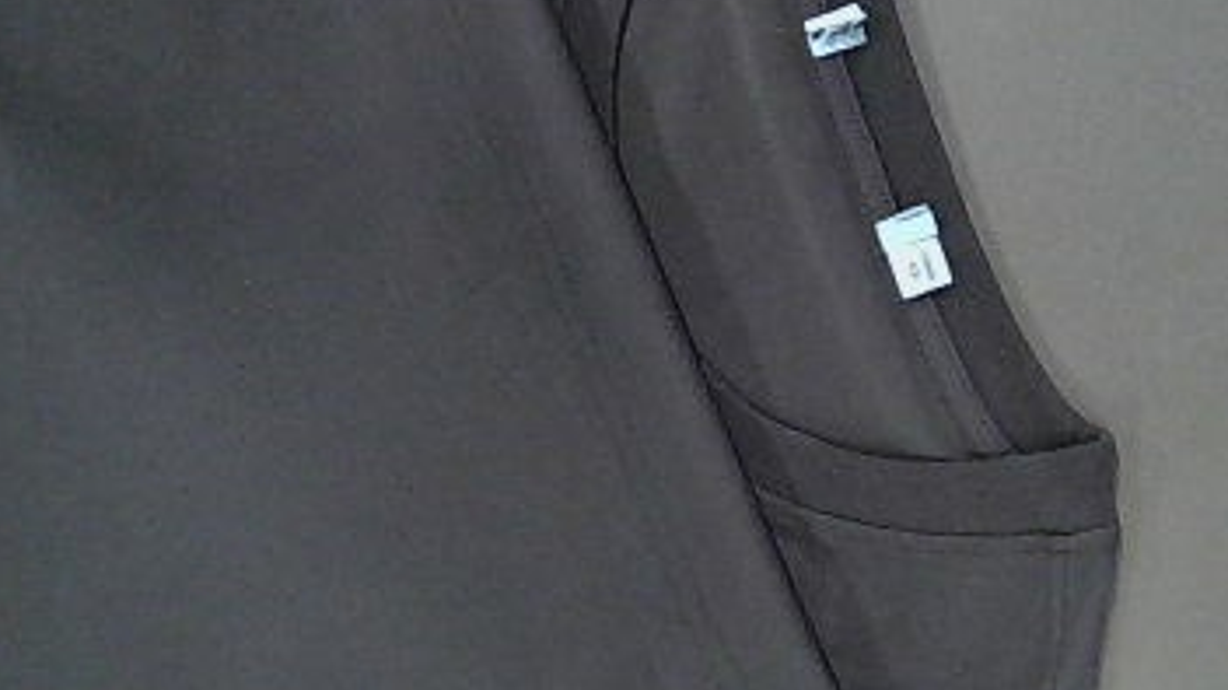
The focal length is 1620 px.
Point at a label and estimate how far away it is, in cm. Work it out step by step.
Pixel: (911, 236)
Opposite edges: (900, 210), (928, 293)
Size in pixels = √((928 − 900)² + (293 − 210)²) = 88 px
True size ≈ 2.0 cm
Depth = focal length × true size ÷ size in pixels = 1620 × 2.0 ÷ 88 = 36.8 cm
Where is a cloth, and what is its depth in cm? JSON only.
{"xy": [481, 586], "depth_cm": 40.5}
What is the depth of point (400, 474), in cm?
41.4
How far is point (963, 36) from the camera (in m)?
0.359
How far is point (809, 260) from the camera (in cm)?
37.1
